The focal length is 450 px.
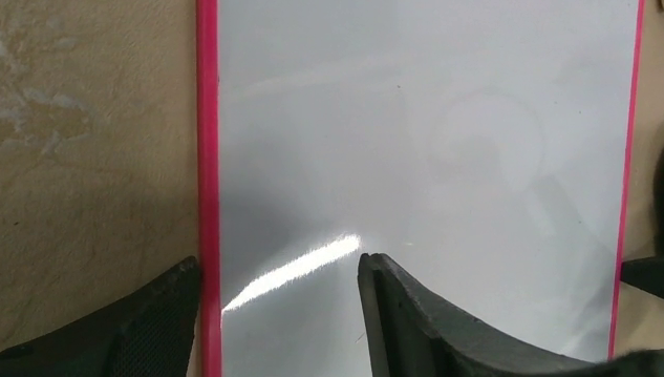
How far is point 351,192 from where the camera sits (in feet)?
0.602

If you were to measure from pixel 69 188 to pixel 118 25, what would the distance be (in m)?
0.049

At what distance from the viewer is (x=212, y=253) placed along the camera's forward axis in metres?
0.151

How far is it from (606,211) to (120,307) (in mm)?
317

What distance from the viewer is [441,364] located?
3.09 inches

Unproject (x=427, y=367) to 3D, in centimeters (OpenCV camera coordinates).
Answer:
(1.8, 3.4, 8.6)

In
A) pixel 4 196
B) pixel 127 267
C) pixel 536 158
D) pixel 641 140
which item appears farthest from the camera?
pixel 641 140

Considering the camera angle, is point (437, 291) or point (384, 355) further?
point (437, 291)

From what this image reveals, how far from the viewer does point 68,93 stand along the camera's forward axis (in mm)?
122

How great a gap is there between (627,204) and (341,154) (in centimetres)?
25.8

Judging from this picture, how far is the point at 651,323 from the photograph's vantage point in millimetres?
381

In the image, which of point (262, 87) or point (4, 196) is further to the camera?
point (262, 87)

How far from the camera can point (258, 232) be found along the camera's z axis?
0.528ft

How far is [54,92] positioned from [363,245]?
0.407ft

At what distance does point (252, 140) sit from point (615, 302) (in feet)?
1.026

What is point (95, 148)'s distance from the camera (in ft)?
0.418

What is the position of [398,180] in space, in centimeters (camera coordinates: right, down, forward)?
(2.8, -0.4, 19.7)

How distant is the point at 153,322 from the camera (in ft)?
0.321

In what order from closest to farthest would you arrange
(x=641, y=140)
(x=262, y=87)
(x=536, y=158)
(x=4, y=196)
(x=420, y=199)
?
1. (x=4, y=196)
2. (x=262, y=87)
3. (x=420, y=199)
4. (x=536, y=158)
5. (x=641, y=140)

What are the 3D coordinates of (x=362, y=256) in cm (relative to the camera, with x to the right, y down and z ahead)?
(1.1, 2.6, 17.1)

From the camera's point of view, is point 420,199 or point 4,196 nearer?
point 4,196

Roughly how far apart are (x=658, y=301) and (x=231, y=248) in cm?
39.0

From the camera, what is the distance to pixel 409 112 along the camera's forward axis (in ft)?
0.647
